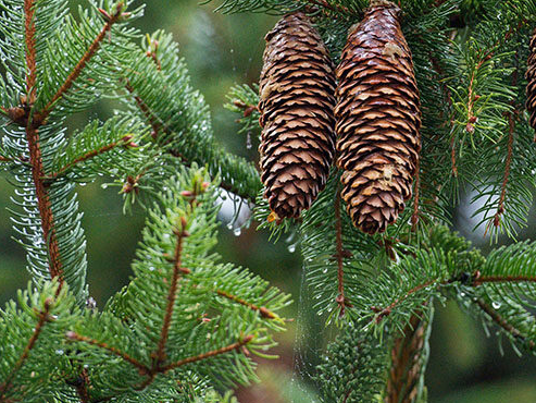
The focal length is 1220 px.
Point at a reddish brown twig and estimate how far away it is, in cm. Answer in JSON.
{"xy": [172, 288], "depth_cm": 55.3}
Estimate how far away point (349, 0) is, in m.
0.712
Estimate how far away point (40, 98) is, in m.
0.651
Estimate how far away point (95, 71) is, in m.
0.642
